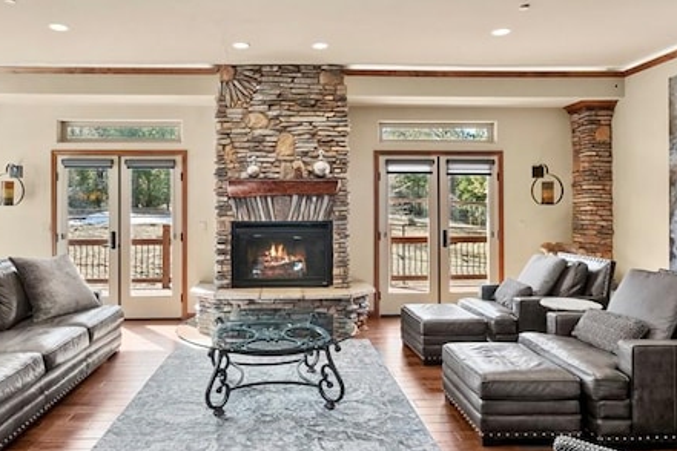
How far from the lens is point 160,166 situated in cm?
606

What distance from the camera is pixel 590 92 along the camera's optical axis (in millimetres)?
6224

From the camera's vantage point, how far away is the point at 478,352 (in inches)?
127

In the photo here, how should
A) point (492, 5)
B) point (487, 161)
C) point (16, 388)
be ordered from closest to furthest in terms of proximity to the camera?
point (16, 388) < point (492, 5) < point (487, 161)

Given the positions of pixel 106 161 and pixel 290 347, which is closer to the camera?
pixel 290 347

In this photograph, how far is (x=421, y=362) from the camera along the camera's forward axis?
14.4 ft

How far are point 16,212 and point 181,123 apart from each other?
2.34 meters

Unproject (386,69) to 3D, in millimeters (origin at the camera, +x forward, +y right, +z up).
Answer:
(5807, 535, 1809)

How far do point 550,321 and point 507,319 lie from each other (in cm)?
69

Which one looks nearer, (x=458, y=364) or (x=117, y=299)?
(x=458, y=364)

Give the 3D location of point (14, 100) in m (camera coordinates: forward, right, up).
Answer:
(5.65, -3.90, 1.51)

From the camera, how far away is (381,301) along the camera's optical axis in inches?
256

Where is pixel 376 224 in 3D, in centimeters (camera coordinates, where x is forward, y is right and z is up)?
(648, 48, 1)

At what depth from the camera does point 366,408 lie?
10.8ft

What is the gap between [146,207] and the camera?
608 centimetres

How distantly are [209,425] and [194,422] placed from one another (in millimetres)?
115

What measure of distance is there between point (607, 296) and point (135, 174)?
526 centimetres

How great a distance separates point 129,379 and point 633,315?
356 centimetres

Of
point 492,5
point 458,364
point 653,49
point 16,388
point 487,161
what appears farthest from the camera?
point 487,161

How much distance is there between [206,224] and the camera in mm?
6122

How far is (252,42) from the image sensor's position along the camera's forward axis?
4.73 m

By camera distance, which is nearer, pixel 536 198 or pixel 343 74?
pixel 343 74

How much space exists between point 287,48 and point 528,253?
4.12m
